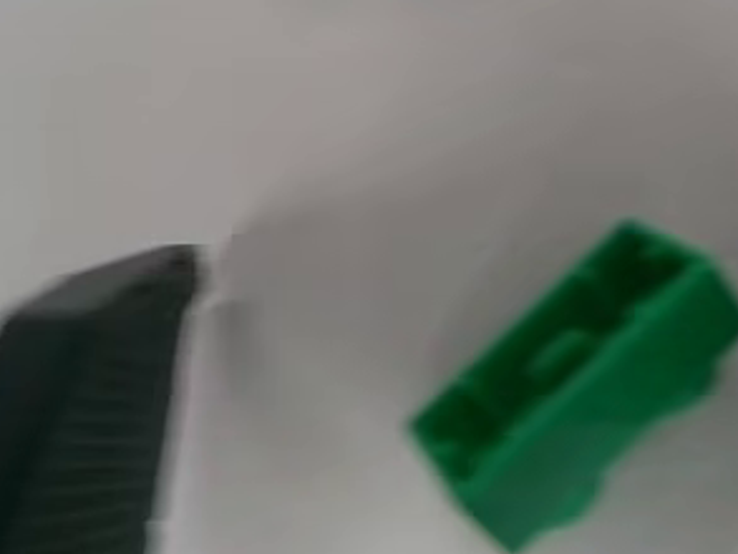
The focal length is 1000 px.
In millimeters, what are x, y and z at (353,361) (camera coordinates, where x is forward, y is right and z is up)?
(104, -1, -8)

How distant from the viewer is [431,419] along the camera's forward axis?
3.65 inches

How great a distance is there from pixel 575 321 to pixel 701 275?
13mm

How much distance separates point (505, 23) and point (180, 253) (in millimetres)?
43

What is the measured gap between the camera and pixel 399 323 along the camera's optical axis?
0.10 meters

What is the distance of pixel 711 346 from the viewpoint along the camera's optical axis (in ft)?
0.29

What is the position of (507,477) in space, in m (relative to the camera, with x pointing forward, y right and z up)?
(0.088, 0.012, -0.017)

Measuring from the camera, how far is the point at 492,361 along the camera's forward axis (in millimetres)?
93

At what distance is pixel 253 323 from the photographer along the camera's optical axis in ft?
0.35

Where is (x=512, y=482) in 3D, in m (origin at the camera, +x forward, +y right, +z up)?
(0.088, 0.013, -0.018)

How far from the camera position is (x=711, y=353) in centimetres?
9.0

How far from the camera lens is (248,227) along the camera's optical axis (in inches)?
4.20

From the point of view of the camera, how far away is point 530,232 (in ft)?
0.34

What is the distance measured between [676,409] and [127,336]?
49 mm

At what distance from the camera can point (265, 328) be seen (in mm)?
105
